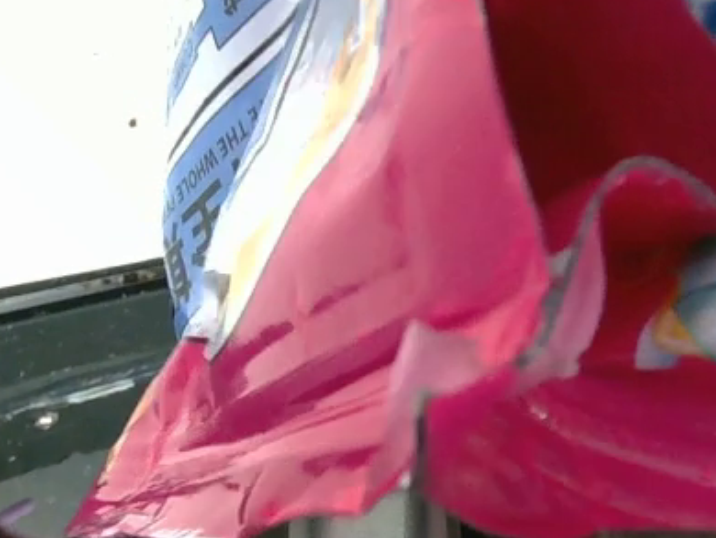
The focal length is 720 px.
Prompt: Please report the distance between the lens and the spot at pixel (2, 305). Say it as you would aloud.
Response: thirty-five centimetres

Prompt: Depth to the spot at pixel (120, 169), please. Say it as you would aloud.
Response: thirty-two centimetres

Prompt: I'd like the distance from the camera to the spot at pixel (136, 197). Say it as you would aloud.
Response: thirty-four centimetres

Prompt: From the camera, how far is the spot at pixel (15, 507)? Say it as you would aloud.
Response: forty-five centimetres

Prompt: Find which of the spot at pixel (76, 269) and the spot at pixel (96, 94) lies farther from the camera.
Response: the spot at pixel (76, 269)

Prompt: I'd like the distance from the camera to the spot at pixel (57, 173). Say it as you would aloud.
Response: thirty-one centimetres

